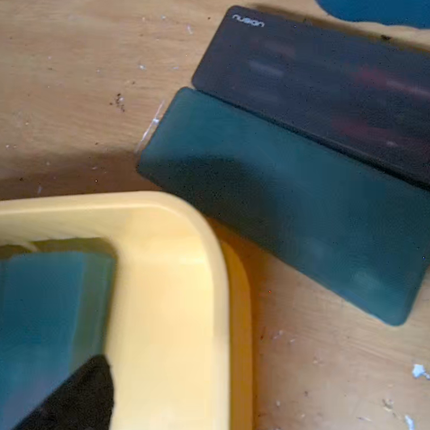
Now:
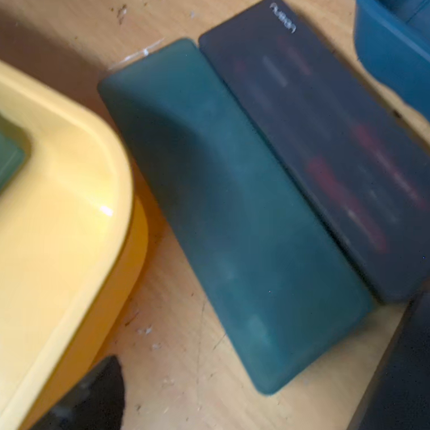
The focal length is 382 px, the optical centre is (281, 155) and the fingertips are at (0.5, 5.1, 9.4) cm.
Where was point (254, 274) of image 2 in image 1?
[340, 239]
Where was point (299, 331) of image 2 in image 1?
[400, 261]
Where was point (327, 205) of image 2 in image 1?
[368, 150]
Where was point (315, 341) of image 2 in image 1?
[416, 261]
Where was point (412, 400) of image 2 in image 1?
out of view
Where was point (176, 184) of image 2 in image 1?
[240, 207]
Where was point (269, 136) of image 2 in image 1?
[291, 124]
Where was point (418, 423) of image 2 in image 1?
out of view
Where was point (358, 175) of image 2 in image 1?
[380, 109]
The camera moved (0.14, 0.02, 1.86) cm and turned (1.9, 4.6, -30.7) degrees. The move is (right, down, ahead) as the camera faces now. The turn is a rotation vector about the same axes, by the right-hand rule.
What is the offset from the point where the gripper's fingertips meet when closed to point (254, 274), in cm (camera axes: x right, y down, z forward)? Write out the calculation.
Same point in image 1: (340, 239)
Lens distortion: small, but non-square pixels can throw off triangulation
Estimated depth ≈ 19.4 cm
Right of the camera ≈ -1.4 cm
Down from the camera ≈ 5.7 cm
From the fingertips = (right, down, depth) − fingertips = (-1.4, 5.7, 19.4) − (0.5, 5.1, 9.4) = (-1.9, 0.6, 10.0) cm
Between the fingers? no
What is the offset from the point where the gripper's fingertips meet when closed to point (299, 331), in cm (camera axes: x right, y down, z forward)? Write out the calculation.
Same point in image 1: (400, 261)
Lens distortion: small, but non-square pixels can throw off triangulation
Estimated depth ≈ 18.2 cm
Right of the camera ≈ 0.9 cm
Down from the camera ≈ 7.8 cm
From the fingertips = (right, down, depth) − fingertips = (0.9, 7.8, 18.2) − (0.5, 5.1, 9.4) = (0.4, 2.7, 8.8) cm
Between the fingers? no
